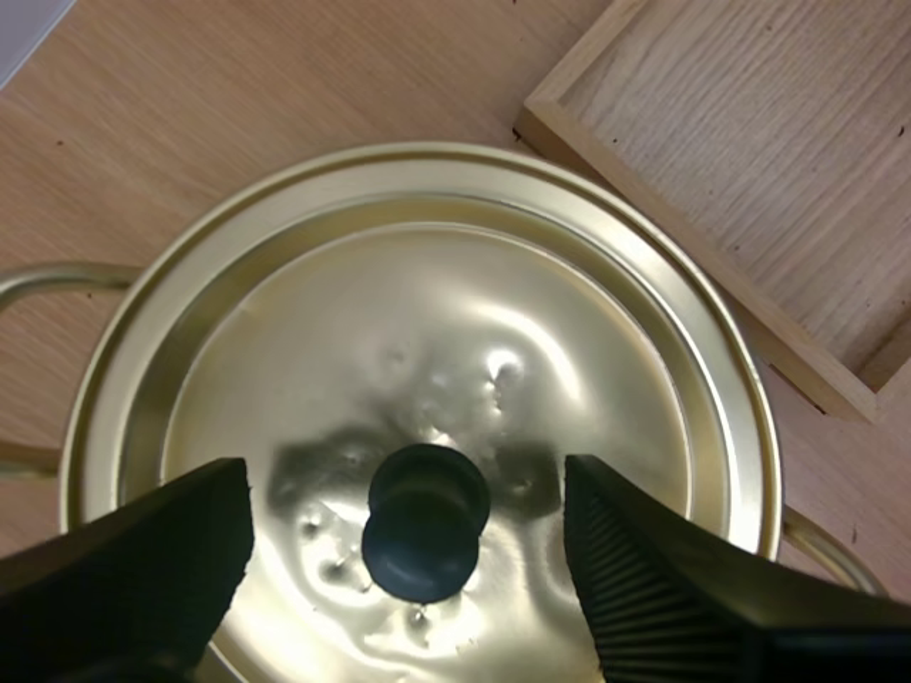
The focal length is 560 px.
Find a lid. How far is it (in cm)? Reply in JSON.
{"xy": [385, 299], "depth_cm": 13.5}
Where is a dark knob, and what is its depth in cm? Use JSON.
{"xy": [429, 491], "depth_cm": 11.0}
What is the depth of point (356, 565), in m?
0.131
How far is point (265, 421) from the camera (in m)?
0.135
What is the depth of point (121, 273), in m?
0.134
